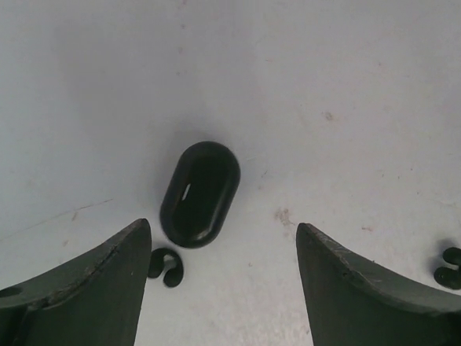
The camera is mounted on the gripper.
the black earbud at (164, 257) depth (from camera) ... 0.219 m
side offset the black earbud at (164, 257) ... 0.038 m left
